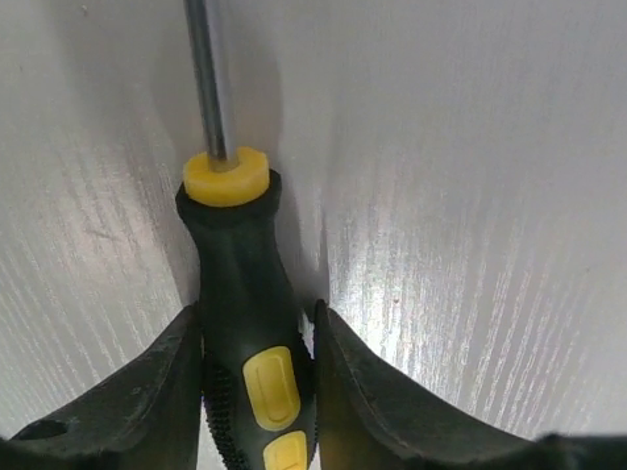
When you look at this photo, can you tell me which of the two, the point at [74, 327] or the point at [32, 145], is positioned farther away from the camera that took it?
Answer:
The point at [74, 327].
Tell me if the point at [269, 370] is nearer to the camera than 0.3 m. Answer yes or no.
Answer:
Yes.
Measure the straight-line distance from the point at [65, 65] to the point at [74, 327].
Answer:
0.073 m.
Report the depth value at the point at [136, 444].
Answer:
0.064 m.
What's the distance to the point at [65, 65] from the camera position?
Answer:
0.103 m.
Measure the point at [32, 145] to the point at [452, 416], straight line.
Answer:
0.095 m.
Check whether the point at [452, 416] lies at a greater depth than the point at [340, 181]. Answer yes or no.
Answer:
No.
